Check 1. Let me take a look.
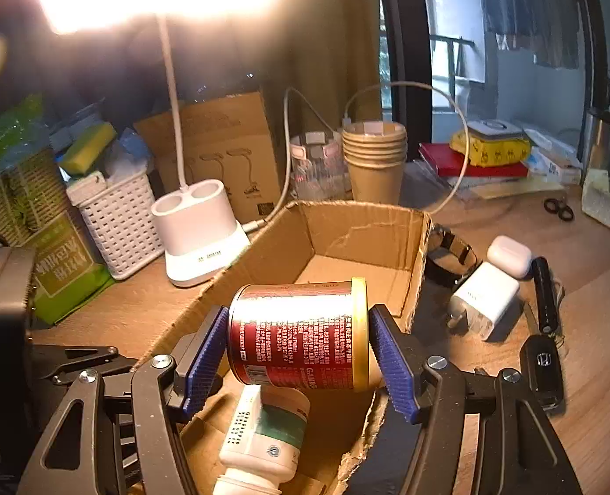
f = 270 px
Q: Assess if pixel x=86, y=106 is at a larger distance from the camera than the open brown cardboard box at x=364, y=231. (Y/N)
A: Y
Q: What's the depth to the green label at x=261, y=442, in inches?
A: Maybe 4.3 in.
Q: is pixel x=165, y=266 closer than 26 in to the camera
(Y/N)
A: Y
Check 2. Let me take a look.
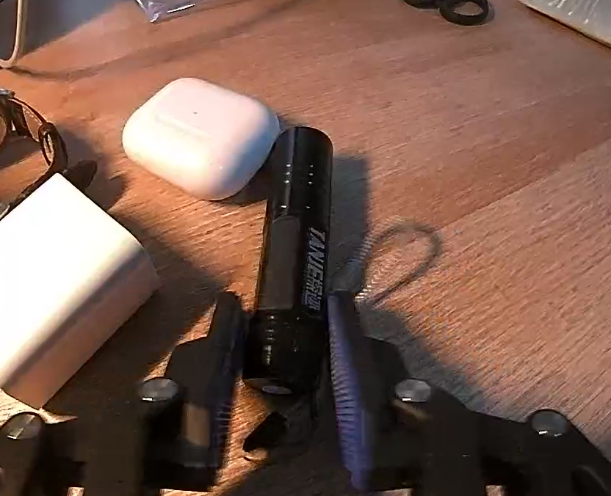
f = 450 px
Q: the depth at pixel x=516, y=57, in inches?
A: I'd estimate 8.5 in.
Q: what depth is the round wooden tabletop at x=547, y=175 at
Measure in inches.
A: I'd say 6.7 in.
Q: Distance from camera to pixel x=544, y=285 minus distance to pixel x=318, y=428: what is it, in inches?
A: About 1.0 in further away.
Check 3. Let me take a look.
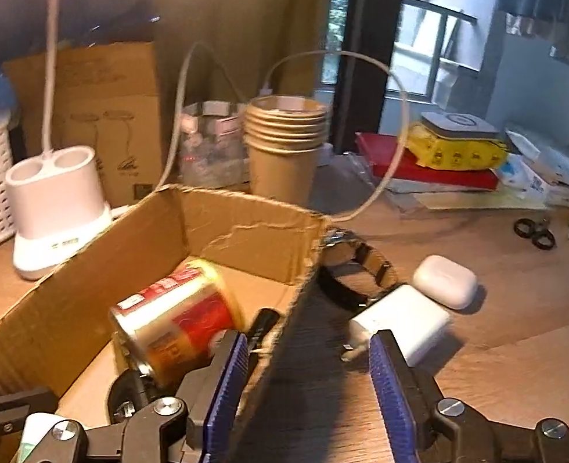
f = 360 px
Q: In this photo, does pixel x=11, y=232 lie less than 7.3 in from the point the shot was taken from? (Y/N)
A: N
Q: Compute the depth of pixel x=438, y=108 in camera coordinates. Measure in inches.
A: Its depth is about 79.3 in.
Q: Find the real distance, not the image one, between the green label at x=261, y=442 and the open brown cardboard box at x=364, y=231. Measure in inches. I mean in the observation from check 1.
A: Straight line: 7.5 in.
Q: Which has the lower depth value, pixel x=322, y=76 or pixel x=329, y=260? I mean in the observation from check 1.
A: That would be pixel x=329, y=260.
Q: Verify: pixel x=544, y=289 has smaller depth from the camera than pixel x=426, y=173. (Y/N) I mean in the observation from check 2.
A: Y
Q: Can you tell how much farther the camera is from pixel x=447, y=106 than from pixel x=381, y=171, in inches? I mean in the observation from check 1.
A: About 59.7 in.
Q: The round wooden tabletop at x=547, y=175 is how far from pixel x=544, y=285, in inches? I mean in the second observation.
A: My estimate is 2.1 in.
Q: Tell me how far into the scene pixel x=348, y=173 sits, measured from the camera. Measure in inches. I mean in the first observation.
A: 12.1 in or so.
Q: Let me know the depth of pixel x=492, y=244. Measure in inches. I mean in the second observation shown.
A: Maybe 6.0 in.
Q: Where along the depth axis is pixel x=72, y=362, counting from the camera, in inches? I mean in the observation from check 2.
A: The depth is 4.4 in.
